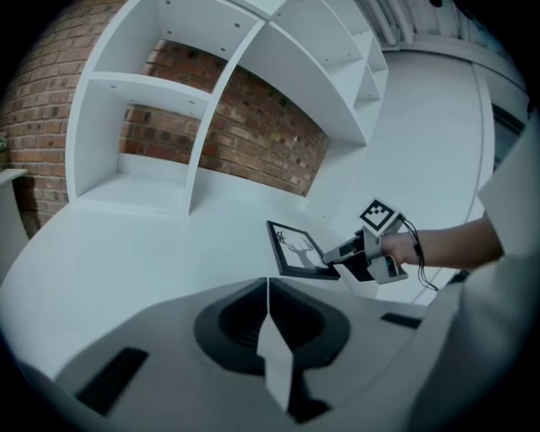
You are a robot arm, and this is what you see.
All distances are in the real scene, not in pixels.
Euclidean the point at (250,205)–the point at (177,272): 38.2 centimeters.
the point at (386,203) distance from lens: 19.1 centimeters.
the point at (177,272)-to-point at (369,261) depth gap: 6.0 centimeters.
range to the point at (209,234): 24.5 centimeters.
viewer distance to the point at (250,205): 50.2 centimeters.
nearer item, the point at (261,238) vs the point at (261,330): The point at (261,330).
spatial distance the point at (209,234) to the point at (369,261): 32.6 centimeters.
